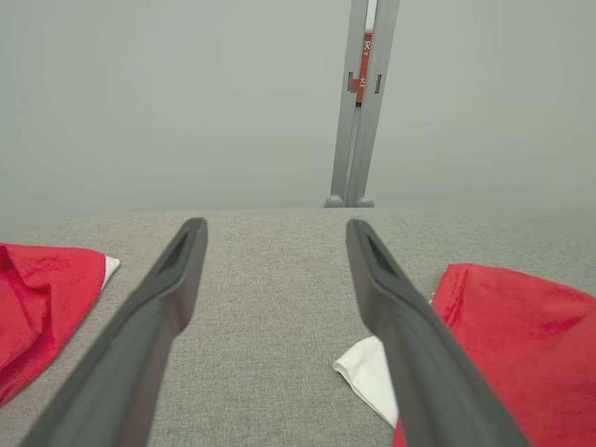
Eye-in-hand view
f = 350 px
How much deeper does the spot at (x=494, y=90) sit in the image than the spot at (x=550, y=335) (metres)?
0.432 m
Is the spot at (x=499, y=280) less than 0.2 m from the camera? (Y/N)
N
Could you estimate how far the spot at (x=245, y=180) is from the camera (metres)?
0.735 m
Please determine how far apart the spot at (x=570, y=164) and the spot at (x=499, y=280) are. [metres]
0.697 m
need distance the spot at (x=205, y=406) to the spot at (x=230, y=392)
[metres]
0.018 m
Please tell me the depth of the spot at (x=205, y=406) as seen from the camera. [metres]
0.216 m
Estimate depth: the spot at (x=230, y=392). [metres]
0.225 m
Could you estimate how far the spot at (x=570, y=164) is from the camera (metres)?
0.802 m
